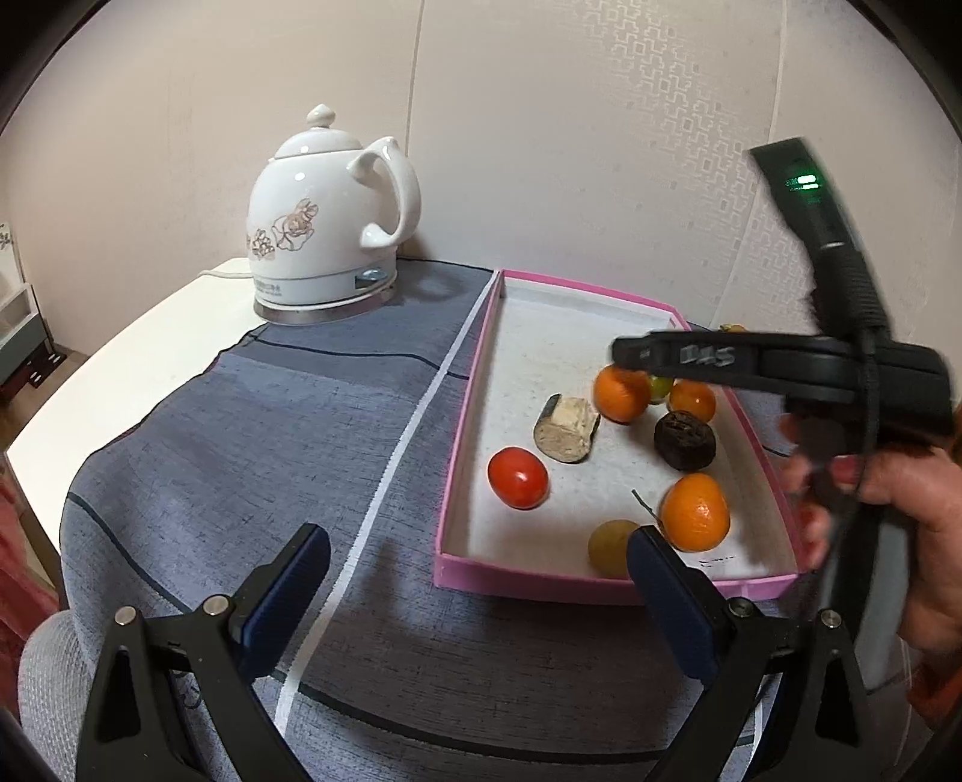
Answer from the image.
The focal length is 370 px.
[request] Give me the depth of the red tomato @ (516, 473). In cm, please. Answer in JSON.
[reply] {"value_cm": 16.6}
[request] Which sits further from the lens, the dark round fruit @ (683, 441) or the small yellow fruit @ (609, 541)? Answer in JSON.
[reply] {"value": "dark round fruit"}
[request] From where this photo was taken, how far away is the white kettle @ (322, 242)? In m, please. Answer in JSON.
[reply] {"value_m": 0.254}
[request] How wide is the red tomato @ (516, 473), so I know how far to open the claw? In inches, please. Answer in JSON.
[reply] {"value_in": 1.2}
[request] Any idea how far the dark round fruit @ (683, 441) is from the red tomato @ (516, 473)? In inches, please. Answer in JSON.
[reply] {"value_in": 4.4}
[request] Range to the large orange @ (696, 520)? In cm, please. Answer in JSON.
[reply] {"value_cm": 14.7}
